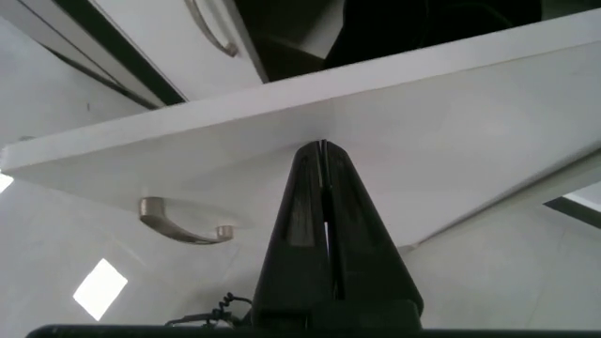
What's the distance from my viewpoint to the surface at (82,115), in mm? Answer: Around 1306 millimetres.
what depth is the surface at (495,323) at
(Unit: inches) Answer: 28.9 inches.
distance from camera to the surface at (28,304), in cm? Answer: Close to 104.6 centimetres.
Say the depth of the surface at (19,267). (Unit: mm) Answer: It's roughly 1105 millimetres from the lens.
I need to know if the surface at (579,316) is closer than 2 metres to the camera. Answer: Yes.
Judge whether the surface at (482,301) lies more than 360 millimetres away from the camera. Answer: Yes.
